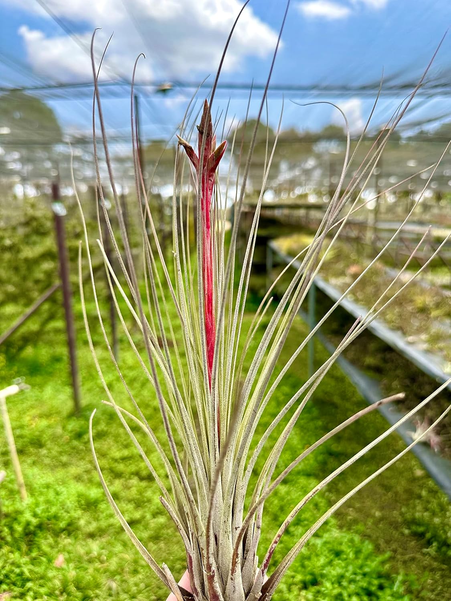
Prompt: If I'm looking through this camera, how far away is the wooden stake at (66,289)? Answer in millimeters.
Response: ~3126 millimeters

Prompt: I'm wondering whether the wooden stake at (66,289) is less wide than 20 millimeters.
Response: nope

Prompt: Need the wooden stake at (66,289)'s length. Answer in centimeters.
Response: ~145.0 centimeters

